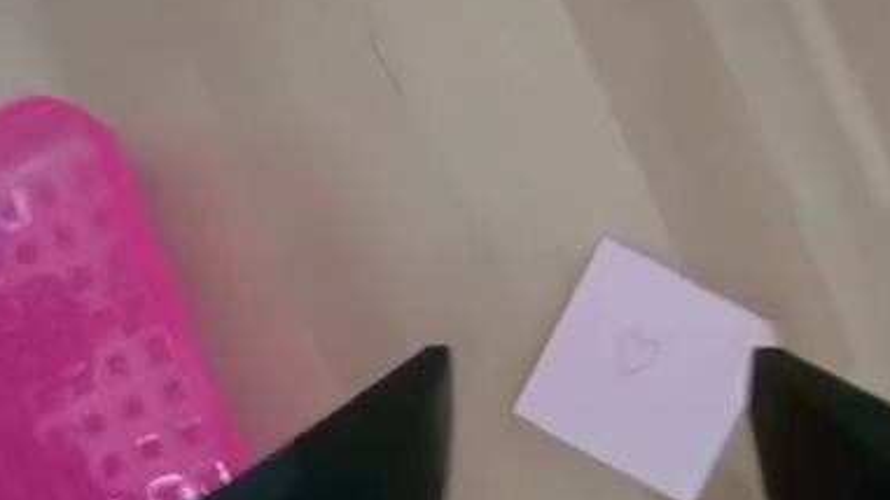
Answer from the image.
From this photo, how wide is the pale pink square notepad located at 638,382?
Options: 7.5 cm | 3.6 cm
7.5 cm
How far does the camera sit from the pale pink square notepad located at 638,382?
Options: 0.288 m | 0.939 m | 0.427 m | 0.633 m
0.288 m
